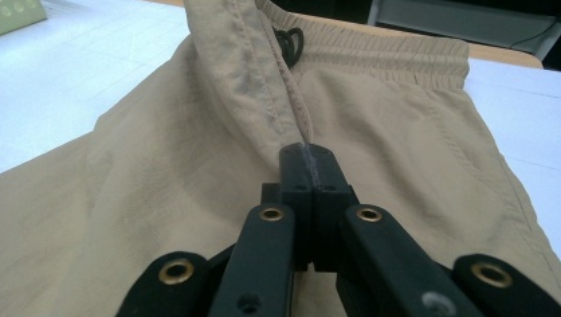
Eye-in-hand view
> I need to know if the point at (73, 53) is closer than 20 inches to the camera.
yep
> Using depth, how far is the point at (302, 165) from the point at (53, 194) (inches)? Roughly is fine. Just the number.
7
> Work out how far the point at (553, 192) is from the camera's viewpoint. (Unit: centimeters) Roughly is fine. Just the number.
19
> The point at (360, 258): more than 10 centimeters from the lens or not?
nope
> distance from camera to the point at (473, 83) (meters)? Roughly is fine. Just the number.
0.28
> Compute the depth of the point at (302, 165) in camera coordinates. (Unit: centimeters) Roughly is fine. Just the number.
9
